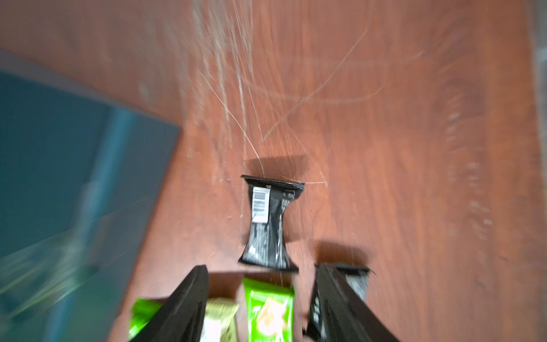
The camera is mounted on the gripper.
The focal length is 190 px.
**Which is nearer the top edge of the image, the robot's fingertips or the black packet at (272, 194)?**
The black packet at (272, 194) is nearer the top of the image than the robot's fingertips.

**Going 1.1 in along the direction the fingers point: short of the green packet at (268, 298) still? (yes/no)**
yes

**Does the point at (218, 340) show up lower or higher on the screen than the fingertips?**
The point at (218, 340) is lower in the image.

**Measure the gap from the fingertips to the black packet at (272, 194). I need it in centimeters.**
Around 7.4 cm to the black packet at (272, 194).

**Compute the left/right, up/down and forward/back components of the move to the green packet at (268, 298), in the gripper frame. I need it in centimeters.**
It's 0.1 cm to the right, 8.6 cm down and 4.3 cm forward.

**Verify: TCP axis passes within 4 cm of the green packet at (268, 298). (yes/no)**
no

